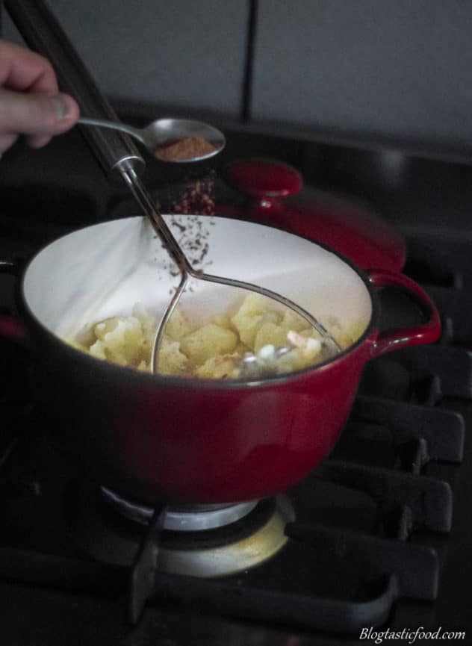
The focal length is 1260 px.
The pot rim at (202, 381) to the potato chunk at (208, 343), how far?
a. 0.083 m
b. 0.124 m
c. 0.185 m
c.
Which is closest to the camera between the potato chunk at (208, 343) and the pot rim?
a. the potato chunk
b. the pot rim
b.
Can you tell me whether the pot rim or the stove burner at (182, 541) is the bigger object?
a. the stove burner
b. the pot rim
b.
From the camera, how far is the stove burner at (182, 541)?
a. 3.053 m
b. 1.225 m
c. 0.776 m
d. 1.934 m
c.
